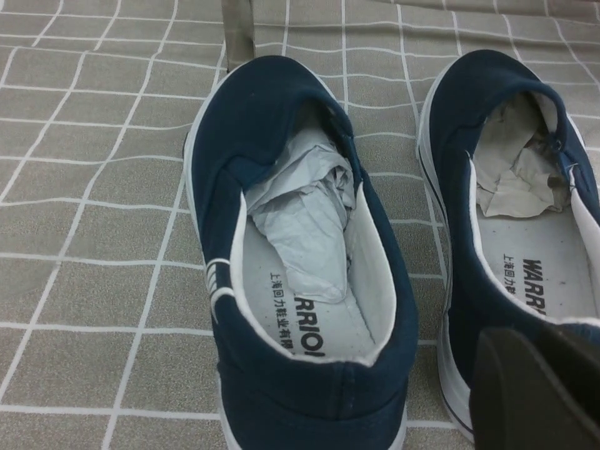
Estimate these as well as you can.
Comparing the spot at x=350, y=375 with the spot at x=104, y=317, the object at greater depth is the spot at x=104, y=317.
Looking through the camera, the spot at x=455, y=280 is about 223 millimetres away.
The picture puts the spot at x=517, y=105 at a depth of 281 millimetres.
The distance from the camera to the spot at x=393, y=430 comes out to 174 millimetres.
